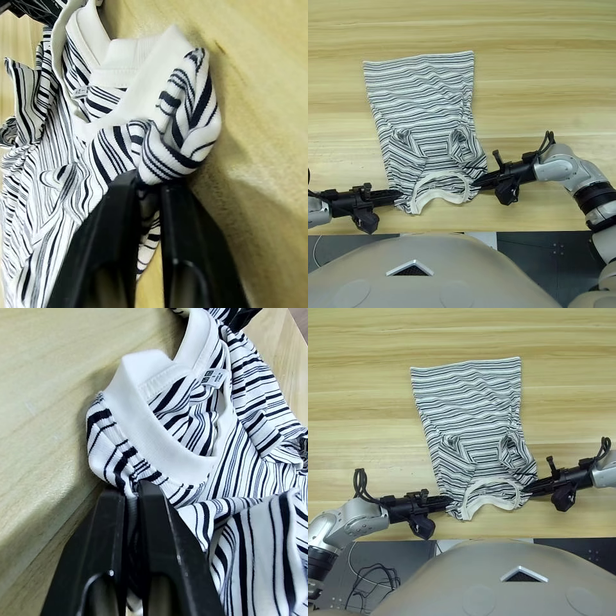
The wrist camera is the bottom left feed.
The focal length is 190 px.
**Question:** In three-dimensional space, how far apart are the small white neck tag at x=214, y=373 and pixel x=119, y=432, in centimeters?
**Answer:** About 11 centimeters apart.

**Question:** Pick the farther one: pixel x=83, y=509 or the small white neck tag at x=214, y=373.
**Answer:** The small white neck tag at x=214, y=373, it's more distant.

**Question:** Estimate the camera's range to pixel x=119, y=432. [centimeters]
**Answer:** Somewhere near 9 centimeters.

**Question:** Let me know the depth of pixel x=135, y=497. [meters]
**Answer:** That's 0.09 meters.

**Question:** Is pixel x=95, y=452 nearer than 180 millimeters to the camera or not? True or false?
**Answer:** True

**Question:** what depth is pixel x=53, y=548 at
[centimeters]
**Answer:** About 7 centimeters from the camera.

